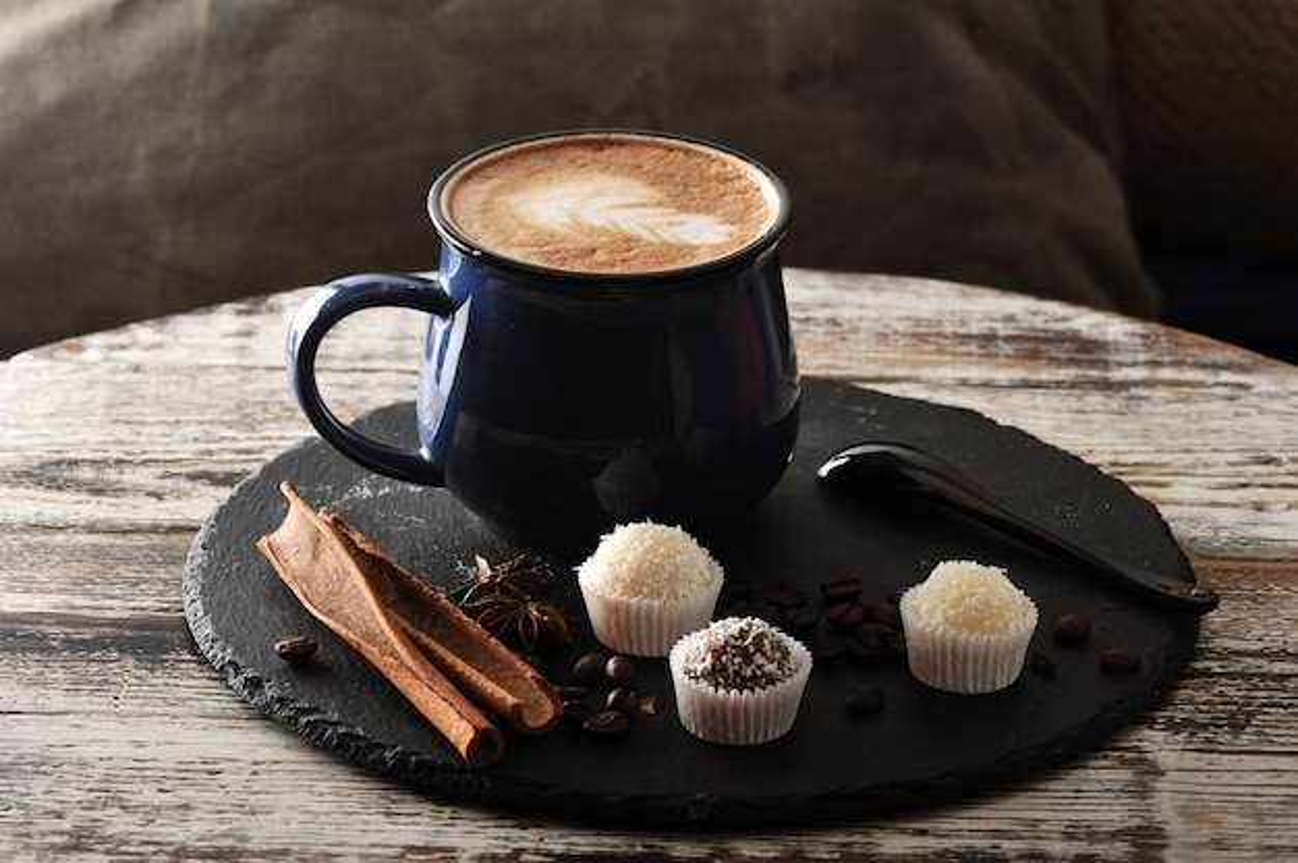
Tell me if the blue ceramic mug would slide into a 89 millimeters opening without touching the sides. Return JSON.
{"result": false}
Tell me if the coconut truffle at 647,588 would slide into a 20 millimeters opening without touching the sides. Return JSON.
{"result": false}
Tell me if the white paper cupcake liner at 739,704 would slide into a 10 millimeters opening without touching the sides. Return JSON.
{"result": false}
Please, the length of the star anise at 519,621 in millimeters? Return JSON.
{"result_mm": 25}
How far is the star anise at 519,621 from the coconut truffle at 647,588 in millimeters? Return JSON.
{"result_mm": 31}
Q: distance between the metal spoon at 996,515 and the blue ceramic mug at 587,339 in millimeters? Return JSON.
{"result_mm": 118}
